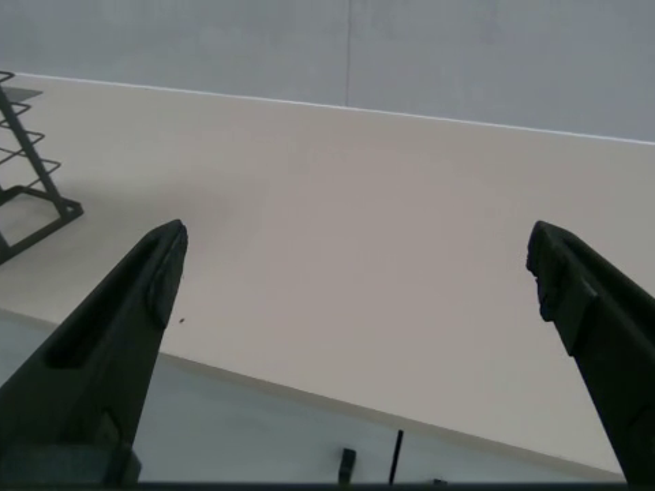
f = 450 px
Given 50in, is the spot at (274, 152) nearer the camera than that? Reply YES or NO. YES
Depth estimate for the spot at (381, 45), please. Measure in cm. 72.4cm
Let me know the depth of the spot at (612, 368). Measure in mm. 84mm
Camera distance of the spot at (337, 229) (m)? 0.448m
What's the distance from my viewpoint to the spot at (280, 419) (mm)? 361mm
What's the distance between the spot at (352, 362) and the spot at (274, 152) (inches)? 13.1in
